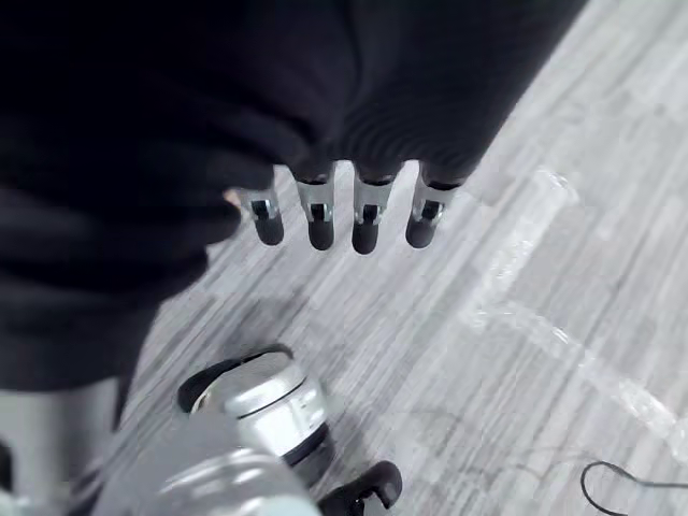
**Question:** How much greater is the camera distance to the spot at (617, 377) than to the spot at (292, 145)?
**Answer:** about 0.572 metres

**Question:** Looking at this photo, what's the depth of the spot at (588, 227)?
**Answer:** about 0.684 metres

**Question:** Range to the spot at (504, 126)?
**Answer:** about 0.718 metres

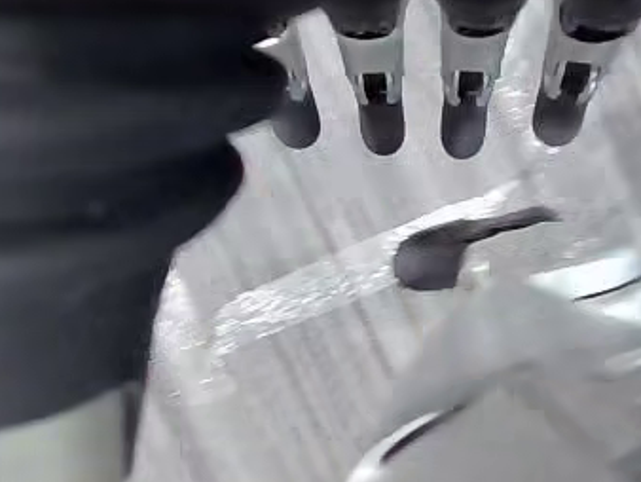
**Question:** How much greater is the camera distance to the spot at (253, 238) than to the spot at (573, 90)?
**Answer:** about 0.531 metres

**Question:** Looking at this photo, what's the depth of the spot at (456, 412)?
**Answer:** about 0.180 metres

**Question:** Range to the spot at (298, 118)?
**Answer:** about 0.201 metres

